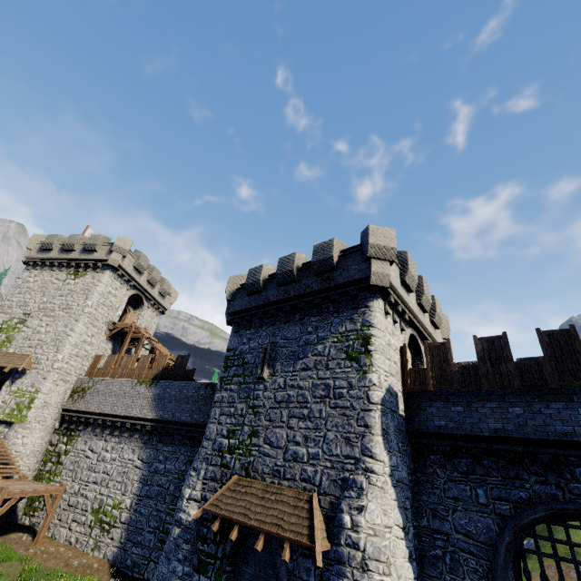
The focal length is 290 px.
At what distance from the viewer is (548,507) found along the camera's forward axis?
908 centimetres

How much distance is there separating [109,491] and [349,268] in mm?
20602

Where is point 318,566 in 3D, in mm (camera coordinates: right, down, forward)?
(800, 7965, 8398)

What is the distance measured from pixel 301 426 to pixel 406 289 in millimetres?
8616

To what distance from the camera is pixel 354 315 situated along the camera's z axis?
1331 cm

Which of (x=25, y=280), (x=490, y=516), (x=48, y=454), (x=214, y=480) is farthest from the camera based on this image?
(x=25, y=280)

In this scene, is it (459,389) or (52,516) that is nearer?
(459,389)

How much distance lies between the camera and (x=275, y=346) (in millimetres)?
15469

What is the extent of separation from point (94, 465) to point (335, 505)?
61.5 feet

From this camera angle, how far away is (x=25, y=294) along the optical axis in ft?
89.9

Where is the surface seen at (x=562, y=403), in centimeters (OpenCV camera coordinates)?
(919, 382, 982)

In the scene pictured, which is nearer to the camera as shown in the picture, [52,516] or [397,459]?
[397,459]

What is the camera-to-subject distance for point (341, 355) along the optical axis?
1272 cm

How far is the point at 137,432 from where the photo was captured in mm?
19984

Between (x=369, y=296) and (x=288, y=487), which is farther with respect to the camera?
(x=369, y=296)

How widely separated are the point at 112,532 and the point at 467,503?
1939 centimetres

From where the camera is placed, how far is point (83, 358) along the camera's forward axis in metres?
25.4

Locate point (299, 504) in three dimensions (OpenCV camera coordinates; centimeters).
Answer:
(31, 769, 1045)

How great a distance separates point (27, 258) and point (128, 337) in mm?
13926

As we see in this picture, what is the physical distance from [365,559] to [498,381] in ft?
25.0

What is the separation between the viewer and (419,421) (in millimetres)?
12148

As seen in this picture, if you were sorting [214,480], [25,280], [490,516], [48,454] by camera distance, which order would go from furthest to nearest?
[25,280] → [48,454] → [214,480] → [490,516]

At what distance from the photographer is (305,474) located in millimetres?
11172
